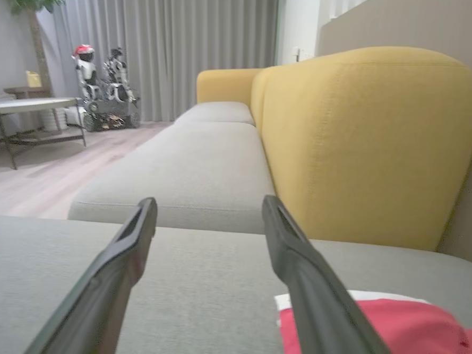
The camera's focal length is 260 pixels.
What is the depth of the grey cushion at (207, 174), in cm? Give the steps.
Real size ≈ 51.2 cm
Opposite edges: (107, 168), (270, 179)
Size in pixels = √((270 - 107)² + (179 - 168)²) = 163 px
Depth = focal length × real size / size in pixels = 260 × 51.2 / 163 = 81.7 cm
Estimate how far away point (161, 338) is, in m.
0.261
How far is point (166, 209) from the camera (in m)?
0.637
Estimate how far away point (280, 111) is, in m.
0.830
